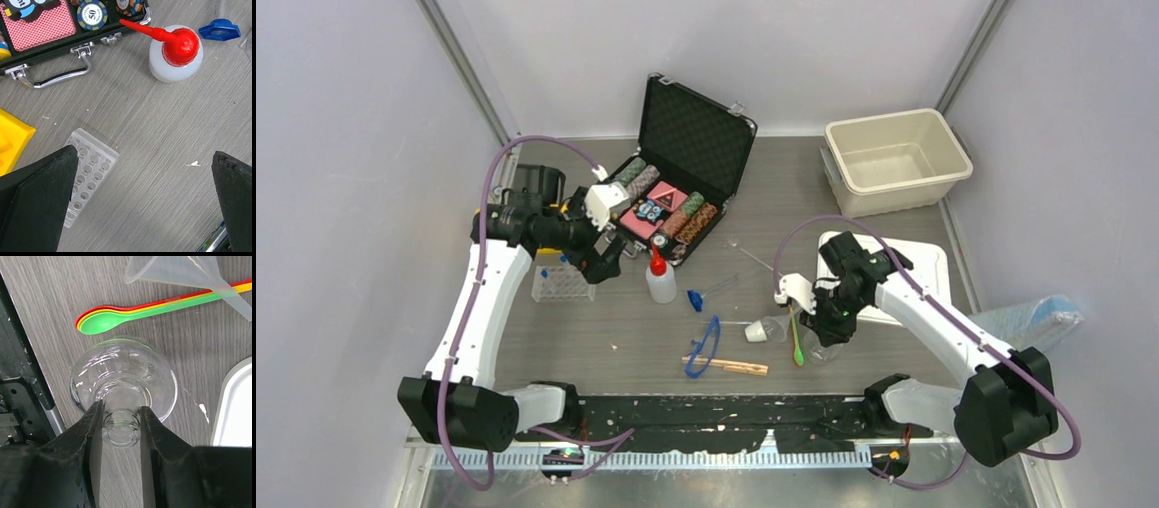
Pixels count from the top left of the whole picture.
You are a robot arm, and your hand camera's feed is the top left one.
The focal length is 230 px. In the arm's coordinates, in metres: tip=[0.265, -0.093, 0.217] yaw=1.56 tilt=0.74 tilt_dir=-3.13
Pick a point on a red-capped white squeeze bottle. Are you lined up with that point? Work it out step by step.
Red-capped white squeeze bottle: pixel (173, 52)
Going straight down, the gripper lands at: (148, 121)
Error right in the picture ≈ 0.024 m
Error up in the picture ≈ 0.076 m
Picture right, in the arm's axes = (cos(yaw), sin(yaw)) = (cos(1.56), sin(1.56)) = (0.011, 1.000)
Picture up, in the arm's axes = (-sin(yaw), cos(yaw)) = (-1.000, 0.011)
Move = error right × picture right + error up × picture up = 0.024 × (0.011, 1.000) + 0.076 × (-1.000, 0.011) = (-0.076, 0.025) m
Target = tip + move = (0.265, -0.093) + (-0.076, 0.025) = (0.189, -0.068) m
Distance to move = √((-0.076)² + 0.025²) = 0.080 m
Lined up (within 0.02 m)? 0.080 ≥ 0.02, so no
